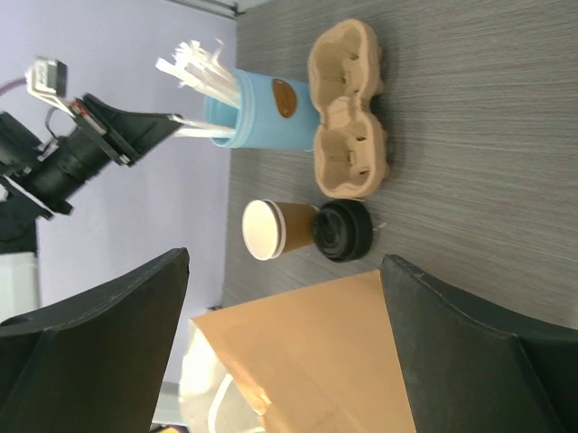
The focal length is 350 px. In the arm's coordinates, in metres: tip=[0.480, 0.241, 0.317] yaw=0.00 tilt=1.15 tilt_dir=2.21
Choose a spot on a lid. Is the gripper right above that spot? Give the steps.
Lid: at (341, 225)
Spot straight below the gripper: (538, 226)
Error right in the image: about -0.214 m
Error up in the image: about -0.012 m
Image right, in the arm's axes = (cos(yaw), sin(yaw)) = (cos(0.00), sin(0.00)) = (1.000, 0.000)
Image up, in the arm's axes = (-sin(yaw), cos(yaw)) = (0.000, 1.000)
Move = error right * image right + error up * image up = -0.214 * (1.000, 0.000) + (-0.012) * (0.000, 1.000) = (-0.214, -0.012) m
New position = tip + move = (0.480, 0.241) + (-0.214, -0.012) = (0.266, 0.229) m
Length of the move = sqrt((-0.214)^2 + (-0.012)^2) = 0.214 m
Lined up (within 0.02 m)? 0.214 >= 0.02, so no
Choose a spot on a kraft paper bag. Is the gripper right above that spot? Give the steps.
Kraft paper bag: at (308, 354)
Spot straight below the gripper: (538, 226)
Error right in the image: about -0.102 m
Error up in the image: about -0.107 m
Image right, in the arm's axes = (cos(yaw), sin(yaw)) = (cos(0.00), sin(0.00)) = (1.000, 0.000)
Image up, in the arm's axes = (-sin(yaw), cos(yaw)) = (0.000, 1.000)
Move = error right * image right + error up * image up = -0.102 * (1.000, 0.000) + (-0.107) * (0.000, 1.000) = (-0.102, -0.107) m
New position = tip + move = (0.480, 0.241) + (-0.102, -0.107) = (0.378, 0.134) m
Length of the move = sqrt((-0.102)^2 + (-0.107)^2) = 0.148 m
Lined up (within 0.02 m)? 0.148 >= 0.02, so no
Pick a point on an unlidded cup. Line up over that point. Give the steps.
Unlidded cup: at (277, 229)
Spot straight below the gripper: (538, 226)
Error right in the image: about -0.277 m
Error up in the image: about -0.020 m
Image right, in the arm's axes = (cos(yaw), sin(yaw)) = (cos(0.00), sin(0.00)) = (1.000, 0.000)
Image up, in the arm's axes = (-sin(yaw), cos(yaw)) = (0.000, 1.000)
Move = error right * image right + error up * image up = -0.277 * (1.000, 0.000) + (-0.020) * (0.000, 1.000) = (-0.277, -0.020) m
New position = tip + move = (0.480, 0.241) + (-0.277, -0.020) = (0.203, 0.221) m
Length of the move = sqrt((-0.277)^2 + (-0.020)^2) = 0.278 m
Lined up before the move (within 0.02 m)? 0.278 >= 0.02, so no
